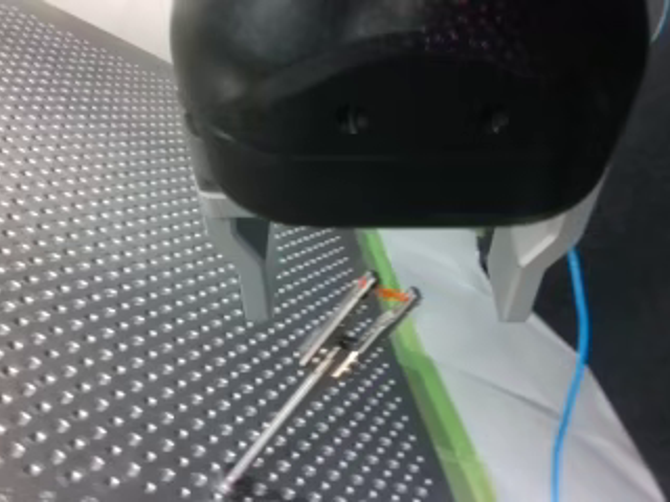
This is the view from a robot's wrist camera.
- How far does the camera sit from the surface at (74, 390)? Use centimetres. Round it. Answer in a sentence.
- Along the camera's viewing axis, the surface at (74, 390) is 36 centimetres out.
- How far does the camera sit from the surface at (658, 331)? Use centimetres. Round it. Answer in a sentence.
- Along the camera's viewing axis, the surface at (658, 331) is 83 centimetres out.
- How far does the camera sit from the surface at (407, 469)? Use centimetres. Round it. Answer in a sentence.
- Along the camera's viewing axis, the surface at (407, 469) is 48 centimetres out.
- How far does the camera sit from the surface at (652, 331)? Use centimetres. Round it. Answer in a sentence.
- Along the camera's viewing axis, the surface at (652, 331) is 83 centimetres out.
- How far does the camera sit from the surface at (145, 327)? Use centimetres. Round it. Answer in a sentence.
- Along the camera's viewing axis, the surface at (145, 327) is 43 centimetres out.
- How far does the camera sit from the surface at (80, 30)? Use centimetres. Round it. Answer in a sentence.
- Along the camera's viewing axis, the surface at (80, 30) is 77 centimetres out.
